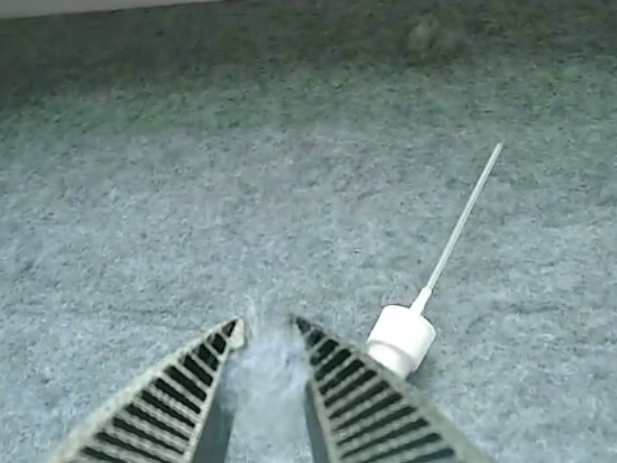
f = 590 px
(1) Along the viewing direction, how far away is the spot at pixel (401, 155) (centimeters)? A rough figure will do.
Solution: about 32 cm
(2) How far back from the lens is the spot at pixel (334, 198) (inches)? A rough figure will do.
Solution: about 12 in
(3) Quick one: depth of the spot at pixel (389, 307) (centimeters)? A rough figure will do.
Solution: about 24 cm
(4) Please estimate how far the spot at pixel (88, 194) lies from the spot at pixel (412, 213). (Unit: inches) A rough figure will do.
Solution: about 7 in
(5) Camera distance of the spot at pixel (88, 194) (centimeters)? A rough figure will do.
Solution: about 34 cm
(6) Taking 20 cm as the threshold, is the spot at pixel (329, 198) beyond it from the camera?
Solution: yes
